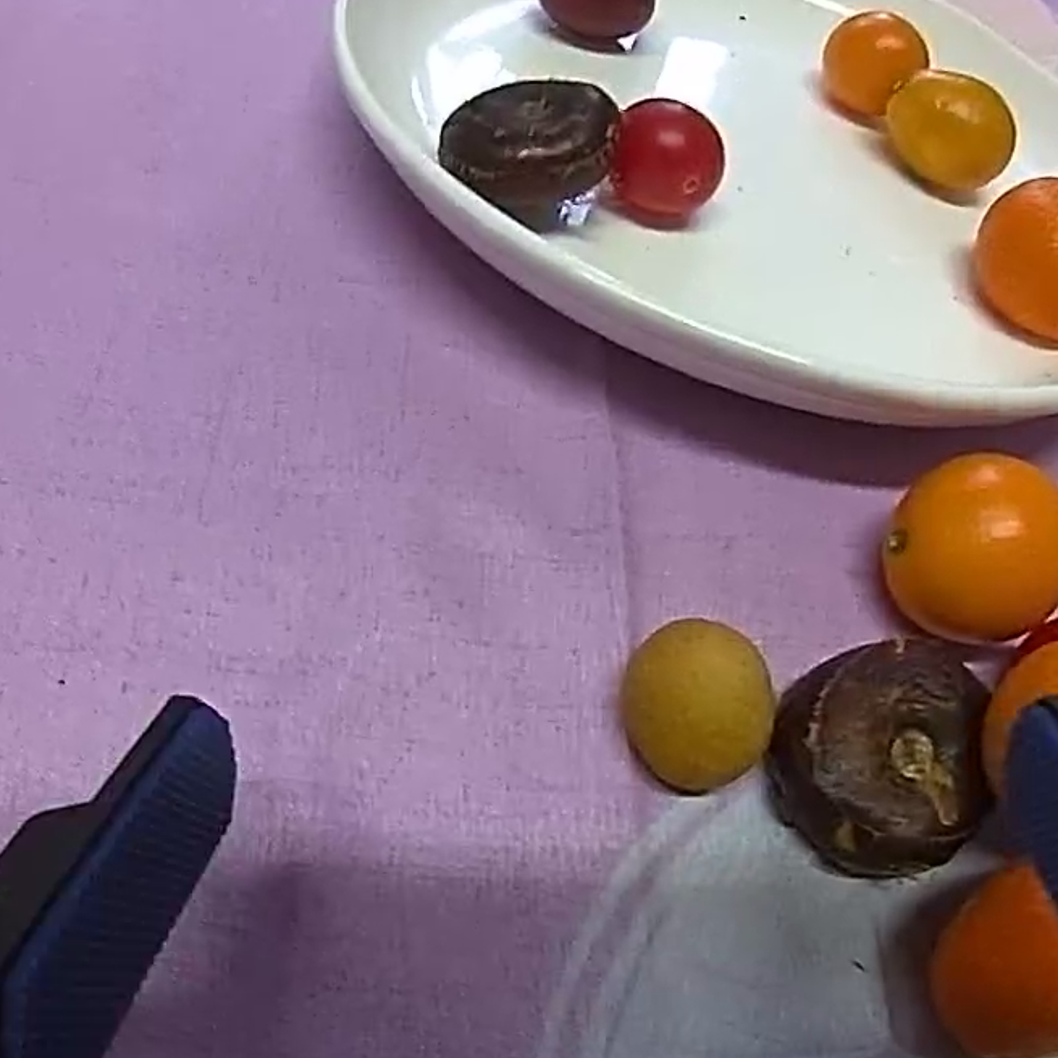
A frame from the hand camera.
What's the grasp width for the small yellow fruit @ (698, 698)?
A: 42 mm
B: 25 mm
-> B
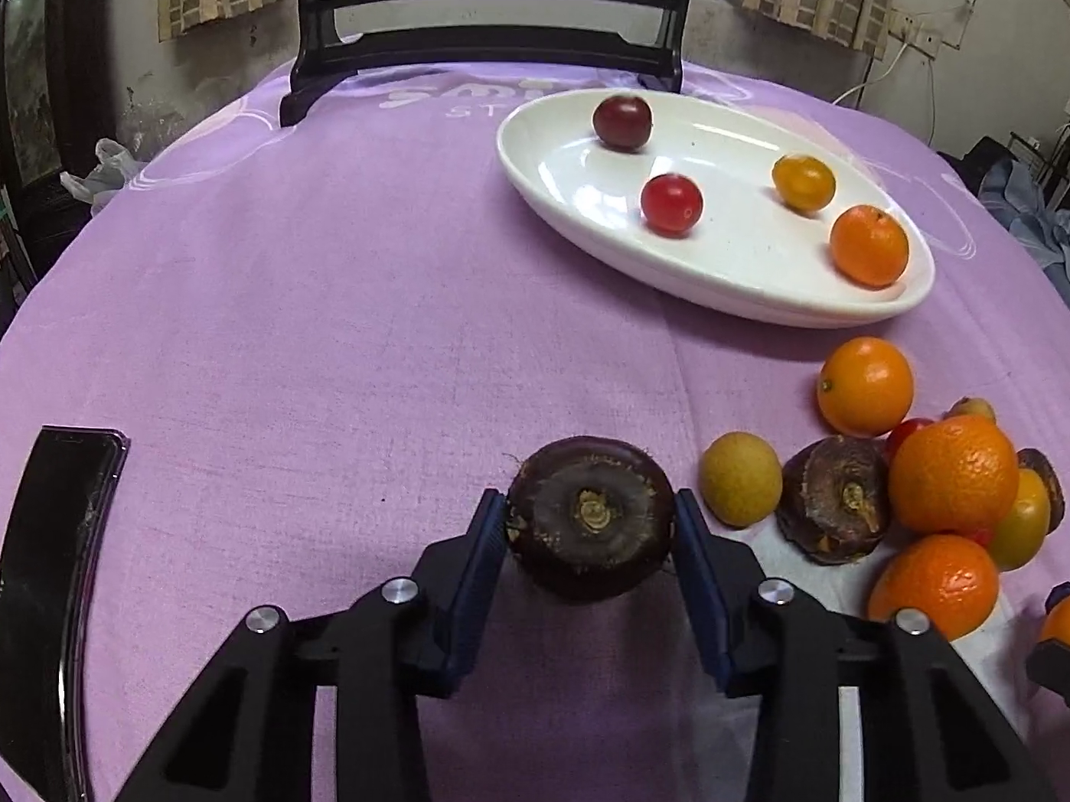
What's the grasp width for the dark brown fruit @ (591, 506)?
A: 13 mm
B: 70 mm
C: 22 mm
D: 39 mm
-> D
